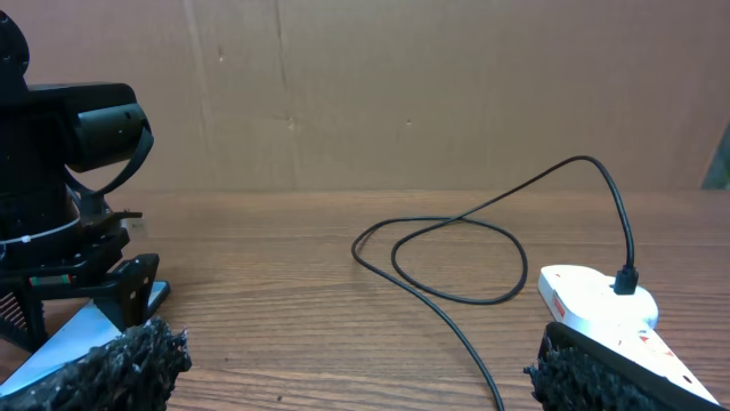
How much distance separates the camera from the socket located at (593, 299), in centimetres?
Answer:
It's 28.9cm away.
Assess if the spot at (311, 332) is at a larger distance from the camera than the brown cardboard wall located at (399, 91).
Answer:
No.
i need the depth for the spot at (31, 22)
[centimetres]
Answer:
The depth is 57.0cm.
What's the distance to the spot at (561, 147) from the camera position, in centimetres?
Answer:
Looks like 58.1cm.
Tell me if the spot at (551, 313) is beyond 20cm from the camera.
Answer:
Yes.
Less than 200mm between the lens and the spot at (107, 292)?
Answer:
No.
